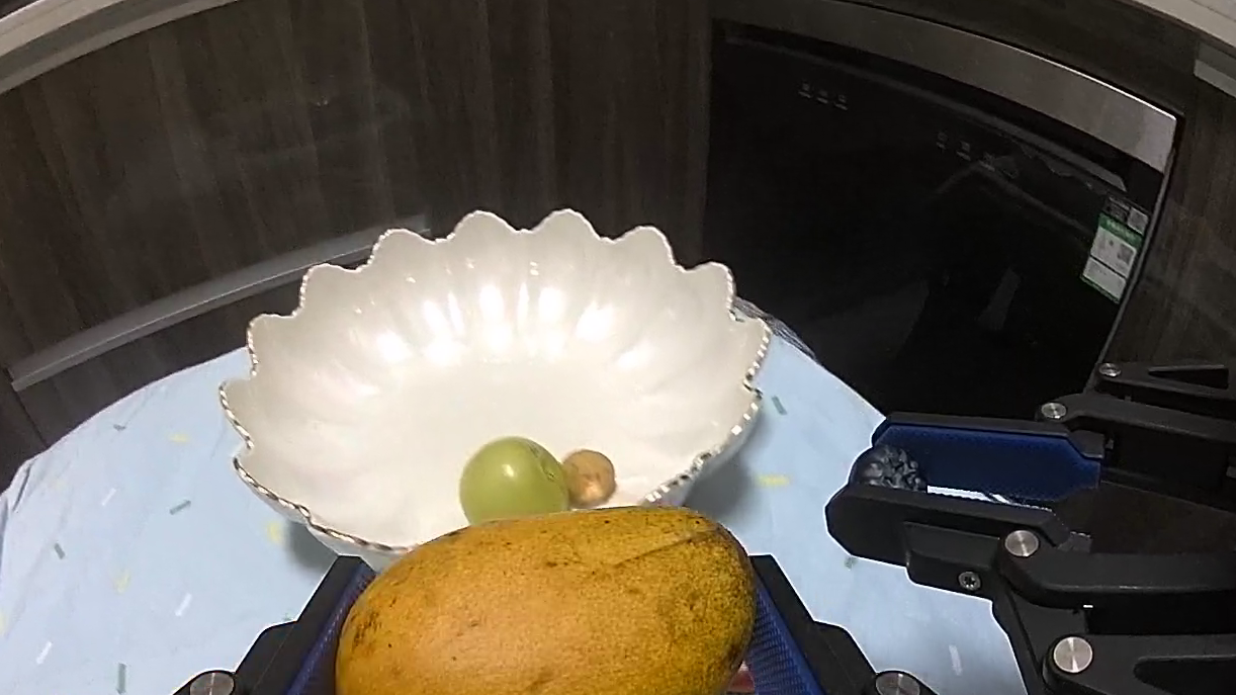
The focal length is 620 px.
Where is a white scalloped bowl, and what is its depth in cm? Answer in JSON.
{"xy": [568, 339], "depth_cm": 40.6}
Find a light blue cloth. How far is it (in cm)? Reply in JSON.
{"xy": [130, 572], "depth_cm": 27.5}
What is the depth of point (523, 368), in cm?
39.1
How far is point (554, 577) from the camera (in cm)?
9.1
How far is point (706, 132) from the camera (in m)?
0.788
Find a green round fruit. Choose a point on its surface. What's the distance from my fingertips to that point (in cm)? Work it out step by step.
Where the fingertips would meet: pixel (551, 567), depth: about 13.1 cm
Green round fruit: pixel (512, 475), depth: about 26.2 cm
Forward = object depth - fingertip depth = 26.2 - 13.1 = 13.1 cm
Right of the fingertips: about -1.7 cm
Down from the fingertips: about -0.5 cm
Distance = sqrt(forward^2 + right^2 + down^2) = sqrt(13.1^2 + (-1.7)^2 + (-0.5)^2) = 13.2 cm
